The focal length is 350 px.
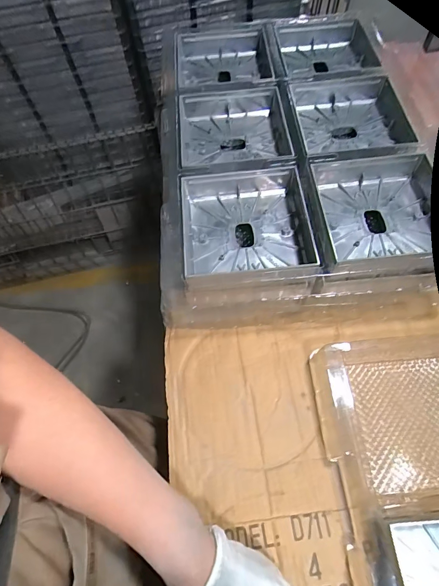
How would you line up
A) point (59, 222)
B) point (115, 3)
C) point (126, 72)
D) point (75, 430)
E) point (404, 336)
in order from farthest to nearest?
point (59, 222)
point (126, 72)
point (115, 3)
point (404, 336)
point (75, 430)

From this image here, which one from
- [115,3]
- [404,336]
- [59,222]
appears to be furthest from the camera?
[59,222]

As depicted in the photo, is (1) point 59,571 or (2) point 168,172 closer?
(1) point 59,571

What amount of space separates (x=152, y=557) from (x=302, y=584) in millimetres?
158

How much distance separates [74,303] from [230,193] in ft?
3.443

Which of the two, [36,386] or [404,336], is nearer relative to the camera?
[36,386]

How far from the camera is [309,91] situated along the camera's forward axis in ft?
1.662

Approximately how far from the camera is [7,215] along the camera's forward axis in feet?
3.498

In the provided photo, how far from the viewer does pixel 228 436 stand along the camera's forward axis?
374 millimetres

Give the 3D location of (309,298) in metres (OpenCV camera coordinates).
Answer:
(0.103, 0.007, 0.396)

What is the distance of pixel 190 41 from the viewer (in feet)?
1.898

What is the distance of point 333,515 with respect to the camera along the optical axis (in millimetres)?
337

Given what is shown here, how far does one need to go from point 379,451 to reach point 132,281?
3.549 ft

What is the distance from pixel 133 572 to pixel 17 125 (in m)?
1.149

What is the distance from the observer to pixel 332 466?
0.358m

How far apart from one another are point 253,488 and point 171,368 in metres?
0.154

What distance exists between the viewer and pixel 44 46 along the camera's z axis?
2.874 ft

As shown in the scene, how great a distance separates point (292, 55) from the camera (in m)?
0.598

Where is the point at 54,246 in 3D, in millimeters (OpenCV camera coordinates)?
(-614, -171, 1285)

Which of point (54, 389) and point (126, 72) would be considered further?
point (126, 72)

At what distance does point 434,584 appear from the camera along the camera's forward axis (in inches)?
12.00

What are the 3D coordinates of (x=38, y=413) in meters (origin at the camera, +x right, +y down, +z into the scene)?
(-0.131, 0.087, 0.249)

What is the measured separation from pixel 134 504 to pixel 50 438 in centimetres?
7.8
